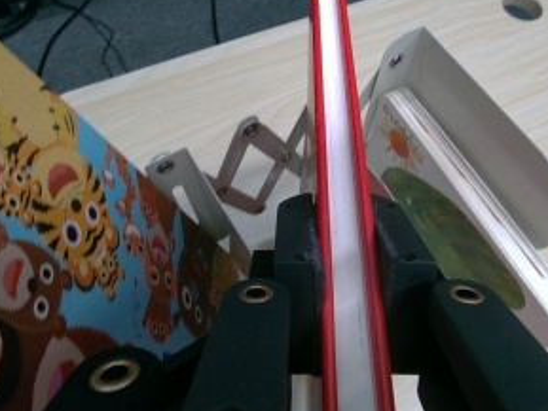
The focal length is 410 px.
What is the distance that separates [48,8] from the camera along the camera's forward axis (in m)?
1.394

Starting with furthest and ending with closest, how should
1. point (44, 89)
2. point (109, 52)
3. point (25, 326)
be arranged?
point (109, 52), point (44, 89), point (25, 326)

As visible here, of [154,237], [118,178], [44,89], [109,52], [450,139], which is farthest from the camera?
[109,52]

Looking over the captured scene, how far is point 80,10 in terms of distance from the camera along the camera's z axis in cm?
138.9

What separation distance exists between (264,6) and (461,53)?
110.5 centimetres

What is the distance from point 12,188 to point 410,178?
230mm

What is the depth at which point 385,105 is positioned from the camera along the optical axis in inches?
10.54

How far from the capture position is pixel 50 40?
52.48 inches

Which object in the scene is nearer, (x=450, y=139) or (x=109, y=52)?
(x=450, y=139)

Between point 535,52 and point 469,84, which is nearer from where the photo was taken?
point 469,84

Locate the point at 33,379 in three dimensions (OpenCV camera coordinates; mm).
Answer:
(-60, 44, 107)

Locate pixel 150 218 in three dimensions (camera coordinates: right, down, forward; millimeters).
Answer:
(-58, 6, 198)

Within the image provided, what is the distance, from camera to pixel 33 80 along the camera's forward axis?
134mm

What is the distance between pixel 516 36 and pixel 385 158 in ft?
0.996

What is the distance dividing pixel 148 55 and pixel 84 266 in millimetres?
1303

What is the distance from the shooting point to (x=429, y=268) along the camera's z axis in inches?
2.95

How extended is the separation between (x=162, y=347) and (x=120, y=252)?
4.7 centimetres

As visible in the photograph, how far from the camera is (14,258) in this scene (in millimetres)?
110

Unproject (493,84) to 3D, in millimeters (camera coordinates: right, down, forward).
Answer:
(238, -131, 428)

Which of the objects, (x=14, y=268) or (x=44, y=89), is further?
(x=44, y=89)

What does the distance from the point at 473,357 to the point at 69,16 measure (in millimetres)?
1631

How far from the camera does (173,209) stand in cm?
23.0

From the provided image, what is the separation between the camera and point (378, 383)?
0.240 feet
